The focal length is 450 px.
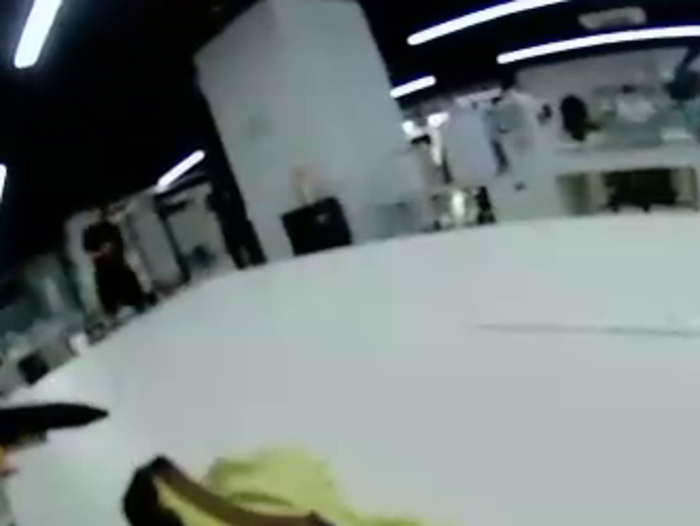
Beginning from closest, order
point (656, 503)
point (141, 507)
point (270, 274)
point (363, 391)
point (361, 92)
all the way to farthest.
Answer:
point (656, 503) < point (141, 507) < point (363, 391) < point (270, 274) < point (361, 92)

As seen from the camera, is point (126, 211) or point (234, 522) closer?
point (234, 522)

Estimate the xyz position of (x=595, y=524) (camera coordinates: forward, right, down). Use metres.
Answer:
(0.211, 0.157, 0.153)

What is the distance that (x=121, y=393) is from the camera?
0.794m

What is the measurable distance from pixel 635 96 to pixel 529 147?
3.840 m

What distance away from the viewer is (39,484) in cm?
50.6

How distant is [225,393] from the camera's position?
614mm

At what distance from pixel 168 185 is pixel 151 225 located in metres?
0.761

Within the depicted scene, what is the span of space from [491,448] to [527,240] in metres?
0.683

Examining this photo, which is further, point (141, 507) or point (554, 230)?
point (554, 230)

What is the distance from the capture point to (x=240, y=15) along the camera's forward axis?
3.005 metres

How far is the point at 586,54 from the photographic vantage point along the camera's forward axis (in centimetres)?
523.1

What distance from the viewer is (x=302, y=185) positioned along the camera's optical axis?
9.920ft

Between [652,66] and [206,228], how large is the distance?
21.827 ft

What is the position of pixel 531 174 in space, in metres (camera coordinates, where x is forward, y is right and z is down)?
(2.268, 0.969, -0.523)

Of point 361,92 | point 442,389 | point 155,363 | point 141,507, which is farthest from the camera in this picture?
point 361,92

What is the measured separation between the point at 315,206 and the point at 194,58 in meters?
1.937

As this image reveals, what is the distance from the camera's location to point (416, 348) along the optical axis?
556mm

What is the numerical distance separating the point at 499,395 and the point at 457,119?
2350 millimetres

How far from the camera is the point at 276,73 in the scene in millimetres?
2987

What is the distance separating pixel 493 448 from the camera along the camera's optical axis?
32.1 centimetres

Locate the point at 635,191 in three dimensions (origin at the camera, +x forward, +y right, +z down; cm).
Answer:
(278.3, 205.9, -65.4)

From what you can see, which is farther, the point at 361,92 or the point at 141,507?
the point at 361,92
